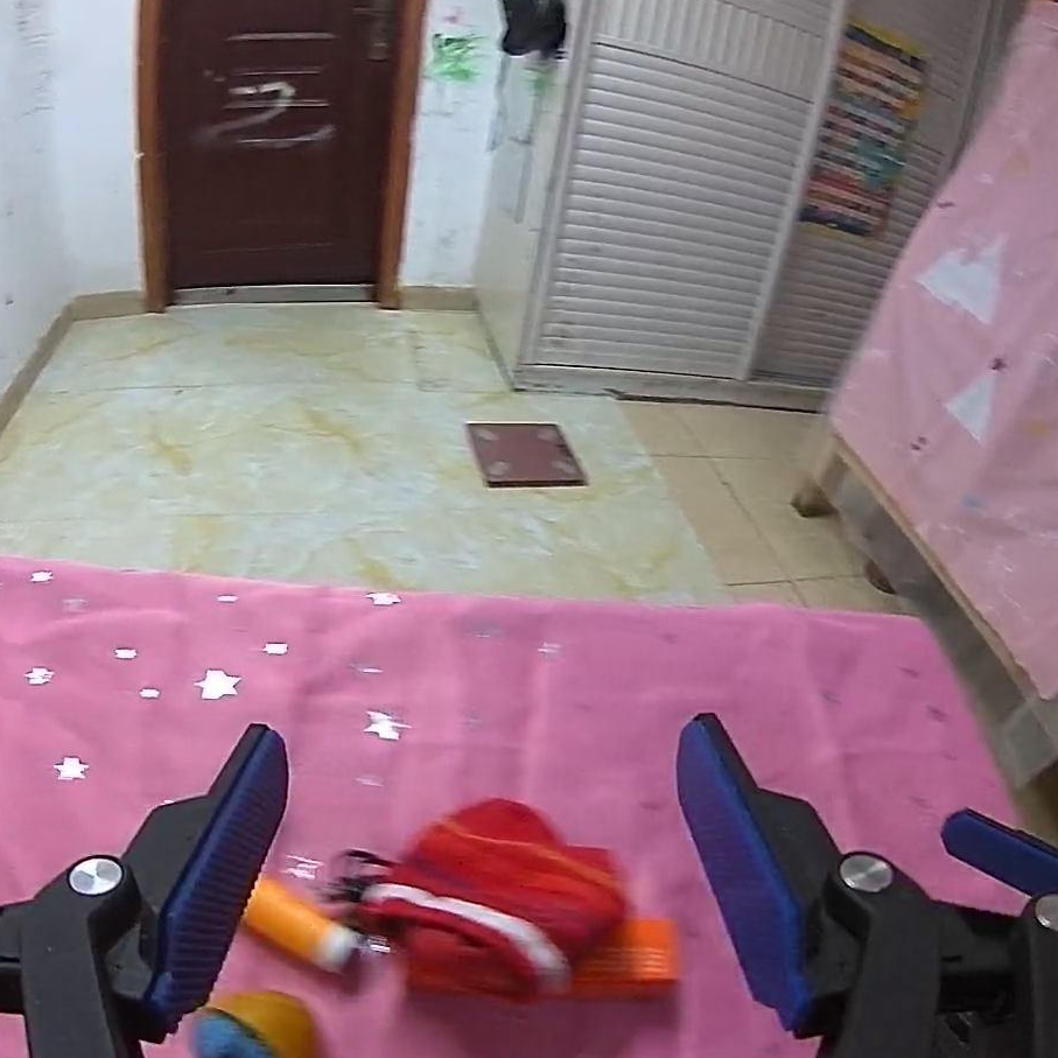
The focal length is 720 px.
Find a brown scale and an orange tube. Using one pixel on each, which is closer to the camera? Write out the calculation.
Brown scale: at (526, 455), depth ≈ 179.9 cm
Orange tube: at (293, 916), depth ≈ 21.1 cm
Compare the depths: 21.1 < 179.9
Closer: orange tube
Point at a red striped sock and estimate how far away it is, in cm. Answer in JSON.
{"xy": [509, 892], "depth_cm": 20.1}
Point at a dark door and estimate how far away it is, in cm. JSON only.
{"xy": [275, 53], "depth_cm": 178.6}
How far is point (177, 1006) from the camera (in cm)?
6.3
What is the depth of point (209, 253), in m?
2.193
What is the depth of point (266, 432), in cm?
175.3
